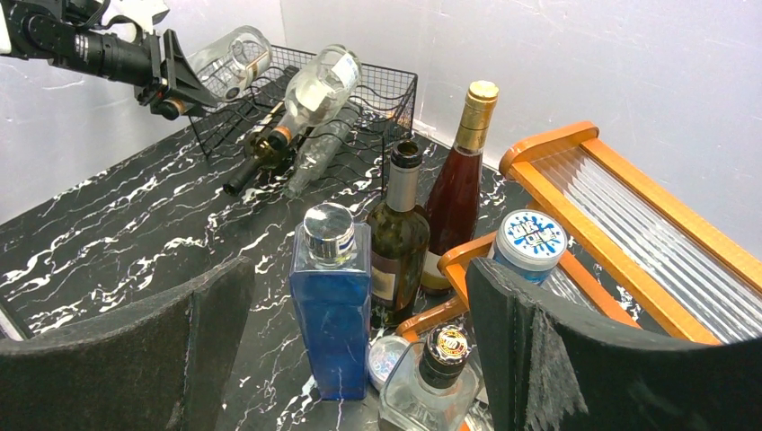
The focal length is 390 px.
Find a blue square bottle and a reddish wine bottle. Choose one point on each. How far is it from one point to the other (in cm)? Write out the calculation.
Blue square bottle: at (329, 276), depth ≈ 27.9 cm
Reddish wine bottle: at (453, 197), depth ≈ 44.4 cm
Gap in the image plane ≈ 13.5 cm
Depth gap = 44.4 - 27.9 = 16.5 cm
Total distance = sqrt(gap in the image plane^2 + depth gap^2) = sqrt(13.5^2 + 16.5^2) = 21.3 cm
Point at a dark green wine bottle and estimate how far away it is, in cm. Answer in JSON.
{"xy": [398, 224], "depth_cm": 39.8}
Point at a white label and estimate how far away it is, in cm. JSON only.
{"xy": [345, 69], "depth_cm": 65.3}
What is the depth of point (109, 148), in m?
0.74
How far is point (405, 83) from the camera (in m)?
0.81
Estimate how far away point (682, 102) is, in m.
0.55
